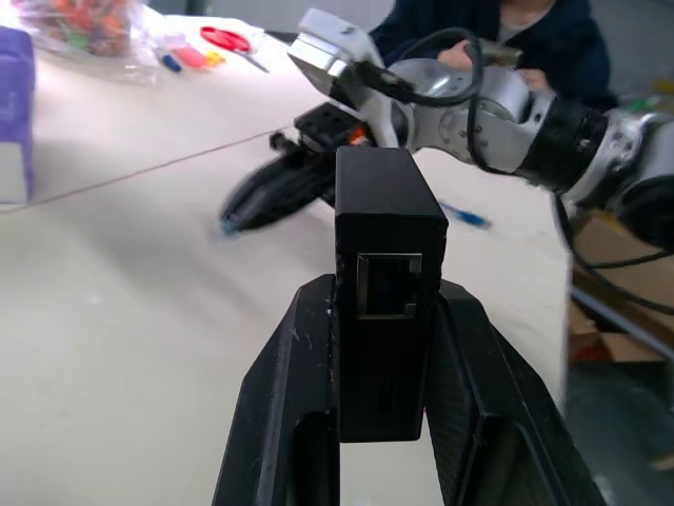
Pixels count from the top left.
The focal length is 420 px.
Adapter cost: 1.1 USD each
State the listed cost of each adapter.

1.1 USD

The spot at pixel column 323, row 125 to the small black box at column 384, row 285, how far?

approx. 192 millimetres

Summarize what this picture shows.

A black gripper holds a small black box with a rectangular metal-rimmed port above a pale table, with a silver and black robot arm behind it.

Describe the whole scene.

A gripper in the foreground grasps a black box-shaped object with a port over a pale tabletop marked by a thin dark reddish line. Another robot arm with black cables reaches over the table, near red-handled scissors, a clear plastic bag of colorful items and a purple and white object. A person in dark clothing is partly visible in the background, and there are cardboard boxes off to the right.

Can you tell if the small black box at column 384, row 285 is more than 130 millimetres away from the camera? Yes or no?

no

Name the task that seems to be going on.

Gripping a small black box

